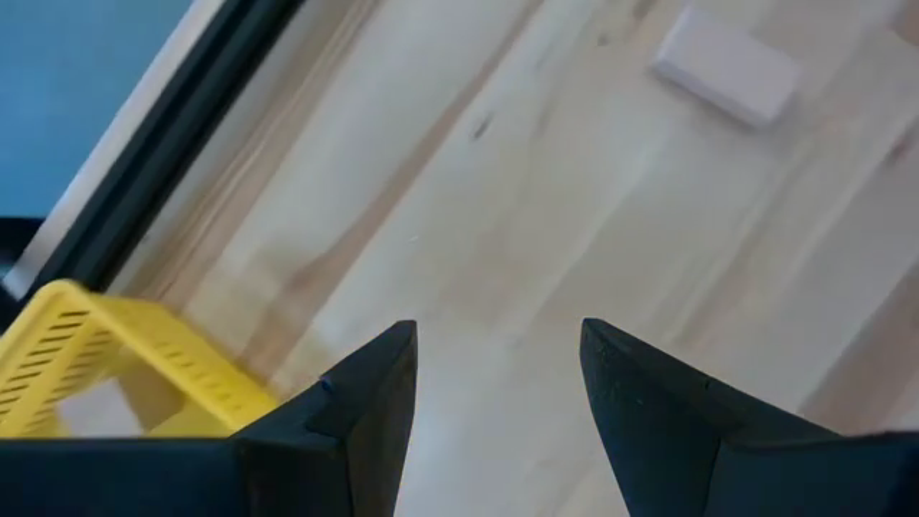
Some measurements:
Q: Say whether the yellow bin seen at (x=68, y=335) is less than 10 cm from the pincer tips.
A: No
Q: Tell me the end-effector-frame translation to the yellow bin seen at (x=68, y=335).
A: 17.9 cm left / 4.1 cm down / 7.7 cm forward
